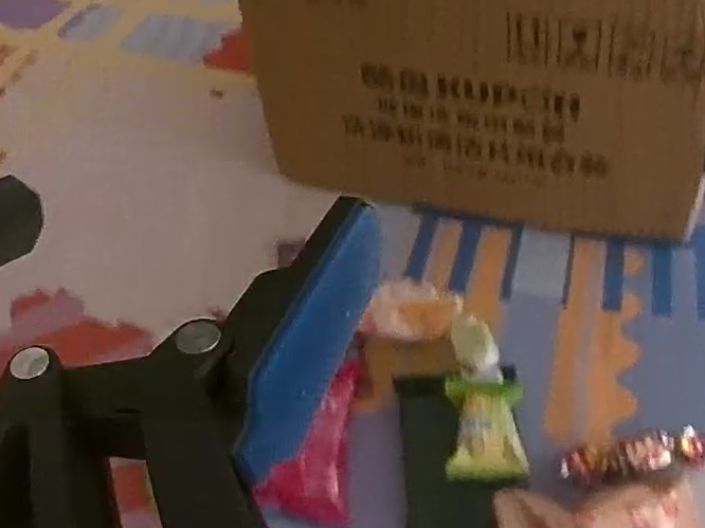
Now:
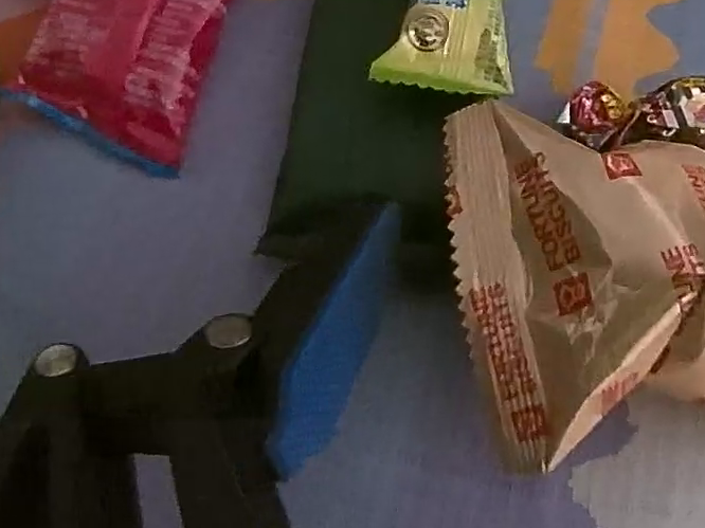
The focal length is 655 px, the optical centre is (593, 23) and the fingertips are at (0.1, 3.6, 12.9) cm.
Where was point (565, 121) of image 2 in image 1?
[564, 472]
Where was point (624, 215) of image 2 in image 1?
out of view
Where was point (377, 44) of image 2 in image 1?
[445, 453]
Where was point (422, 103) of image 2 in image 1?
[479, 480]
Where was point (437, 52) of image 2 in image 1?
[480, 457]
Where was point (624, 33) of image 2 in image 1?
[600, 394]
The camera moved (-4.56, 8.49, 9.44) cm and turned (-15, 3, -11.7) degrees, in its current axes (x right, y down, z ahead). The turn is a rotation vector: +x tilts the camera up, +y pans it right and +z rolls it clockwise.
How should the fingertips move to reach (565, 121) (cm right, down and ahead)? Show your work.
Match in image 1: (564, 472)
Lens distortion: too large to triangulate
Estimated depth ≈ 15.0 cm
Right of the camera = (x - centre x) · depth / focal length = (565 - 593) · 15.0 / 655 = -0.6 cm
Down from the camera = (y - centre y) · depth / focal length = (121 - 23) · 15.0 / 655 = 2.2 cm
From the fingertips = (right, down, depth) - fingertips = (-0.6, 2.2, 15.0) - (0.1, 3.6, 12.9) = (-0.7, -1.4, 2.1) cm
Between the fingers? no
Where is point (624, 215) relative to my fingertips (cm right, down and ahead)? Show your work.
Match in image 1: out of view, so can't triangulate
Estimated depth ≈ 10.2 cm
Right of the camera = (x - centre x) · depth / focal length = (624 - 593) · 10.2 / 655 = 0.5 cm
Down from the camera = (y - centre y) · depth / focal length = (215 - 23) · 10.2 / 655 = 3.0 cm
From the fingertips = (right, down, depth) - fingertips = (0.5, 3.0, 10.2) - (0.1, 3.6, 12.9) = (0.4, -0.6, -2.7) cm
Between the fingers? maybe
